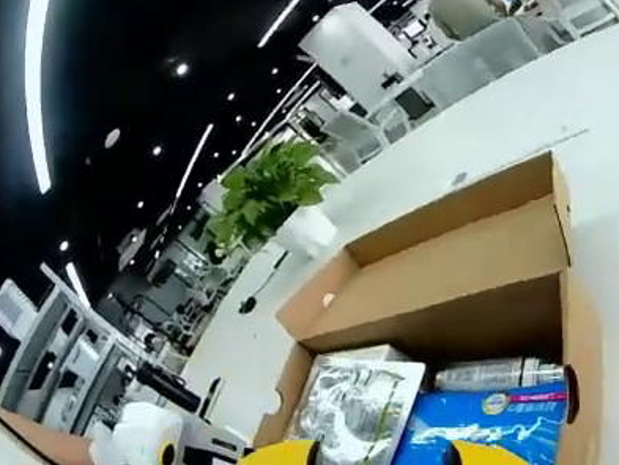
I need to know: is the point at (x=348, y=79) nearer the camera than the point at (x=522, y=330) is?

No

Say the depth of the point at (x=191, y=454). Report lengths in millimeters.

243 millimetres

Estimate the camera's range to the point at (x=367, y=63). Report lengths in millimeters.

4725 millimetres

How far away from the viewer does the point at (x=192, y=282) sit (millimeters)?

5847 millimetres

